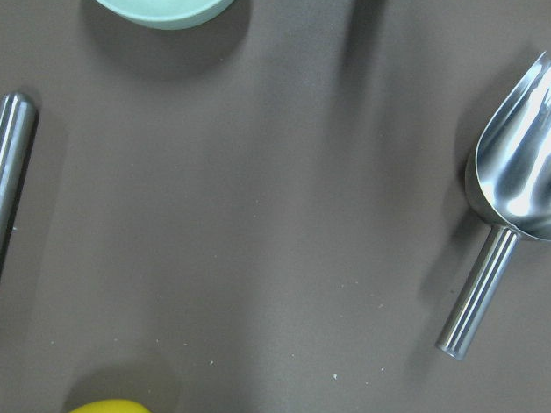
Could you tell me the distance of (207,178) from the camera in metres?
0.32

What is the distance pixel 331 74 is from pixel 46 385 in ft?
1.09

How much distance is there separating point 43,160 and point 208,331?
0.618 feet

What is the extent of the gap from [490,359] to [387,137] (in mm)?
191

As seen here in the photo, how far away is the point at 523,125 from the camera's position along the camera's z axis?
0.29 m

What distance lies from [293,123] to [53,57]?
0.20 m

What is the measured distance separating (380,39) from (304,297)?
21.2 centimetres

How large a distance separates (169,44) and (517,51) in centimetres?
27.4

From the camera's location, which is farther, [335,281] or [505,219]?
[335,281]

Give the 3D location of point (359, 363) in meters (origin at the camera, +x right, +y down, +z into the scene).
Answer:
(0.065, 0.122, 0.316)

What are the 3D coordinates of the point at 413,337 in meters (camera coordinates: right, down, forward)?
(0.107, 0.102, 0.316)

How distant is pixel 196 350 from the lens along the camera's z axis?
0.32m

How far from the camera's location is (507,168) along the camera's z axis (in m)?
0.29

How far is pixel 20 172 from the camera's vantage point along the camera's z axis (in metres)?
0.31

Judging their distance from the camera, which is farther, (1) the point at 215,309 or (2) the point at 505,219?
(1) the point at 215,309

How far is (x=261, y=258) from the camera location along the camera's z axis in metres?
0.32

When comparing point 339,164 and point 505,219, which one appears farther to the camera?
point 339,164

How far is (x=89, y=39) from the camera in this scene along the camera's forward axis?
1.053ft

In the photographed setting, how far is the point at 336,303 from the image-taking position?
317mm

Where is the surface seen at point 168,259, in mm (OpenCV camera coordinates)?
(-84, 42, 318)

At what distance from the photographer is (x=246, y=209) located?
31.8cm
